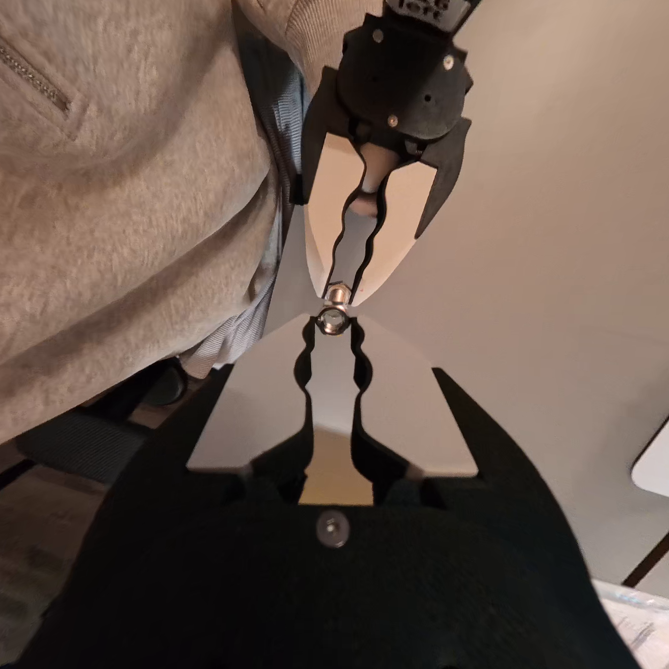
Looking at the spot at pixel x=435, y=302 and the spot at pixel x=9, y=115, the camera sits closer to the spot at pixel x=9, y=115.
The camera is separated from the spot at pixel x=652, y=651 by 43.1 cm.
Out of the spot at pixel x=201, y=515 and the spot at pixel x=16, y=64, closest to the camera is the spot at pixel x=201, y=515.
